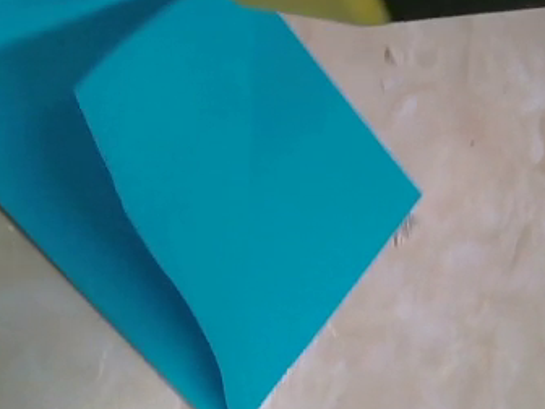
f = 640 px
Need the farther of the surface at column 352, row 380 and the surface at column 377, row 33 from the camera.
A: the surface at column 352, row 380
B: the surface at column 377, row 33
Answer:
B
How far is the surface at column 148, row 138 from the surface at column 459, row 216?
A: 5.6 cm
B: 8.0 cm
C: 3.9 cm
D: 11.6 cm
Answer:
D
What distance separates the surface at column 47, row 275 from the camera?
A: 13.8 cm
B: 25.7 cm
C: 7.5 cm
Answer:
A
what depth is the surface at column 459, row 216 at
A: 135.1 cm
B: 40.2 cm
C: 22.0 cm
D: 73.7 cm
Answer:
C
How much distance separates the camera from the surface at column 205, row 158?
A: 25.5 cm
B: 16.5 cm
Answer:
B
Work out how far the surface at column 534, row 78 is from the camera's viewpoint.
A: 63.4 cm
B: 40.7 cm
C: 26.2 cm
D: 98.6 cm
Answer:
C
